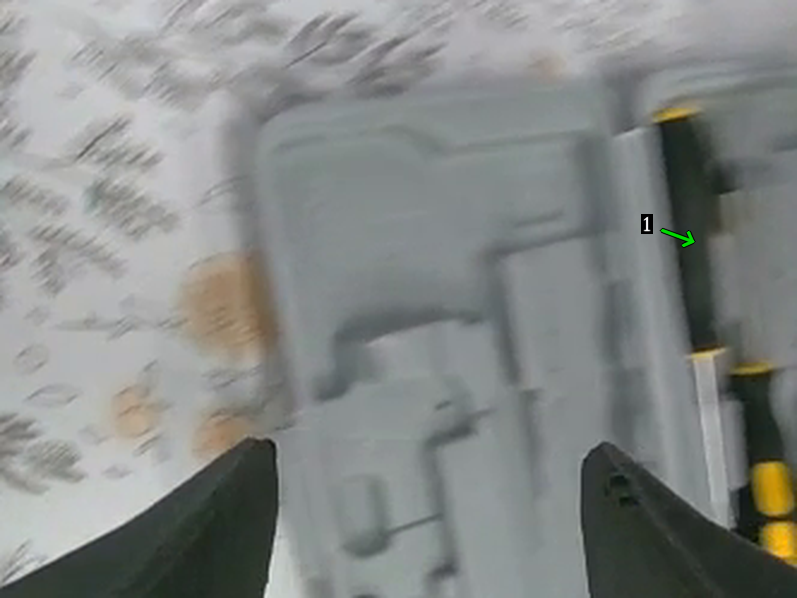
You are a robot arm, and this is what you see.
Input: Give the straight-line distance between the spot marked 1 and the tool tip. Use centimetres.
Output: Around 19.0 centimeters
